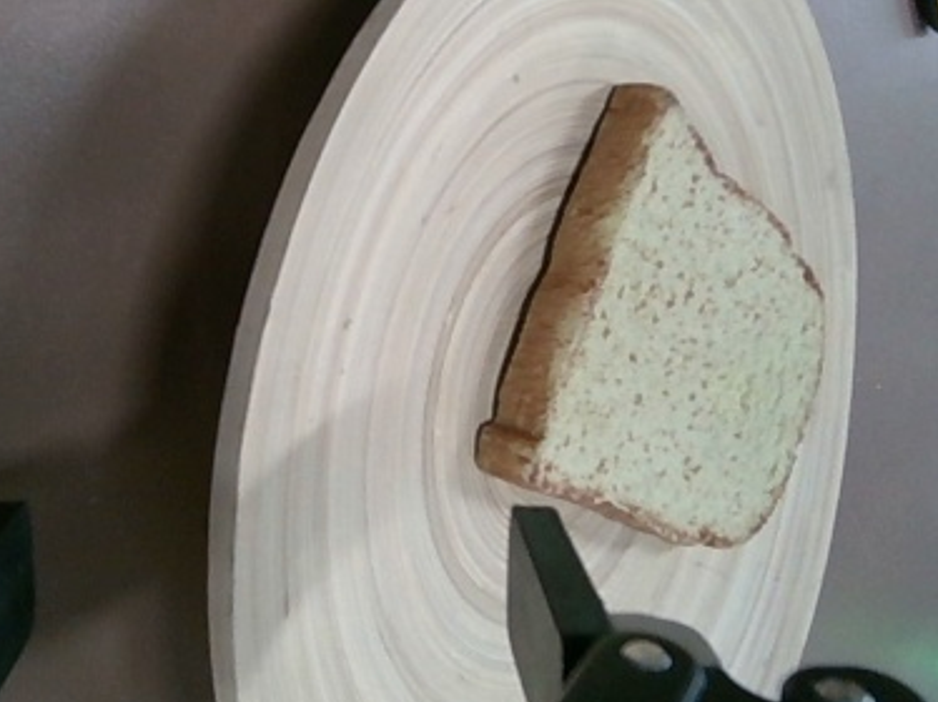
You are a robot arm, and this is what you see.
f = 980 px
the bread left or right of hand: right
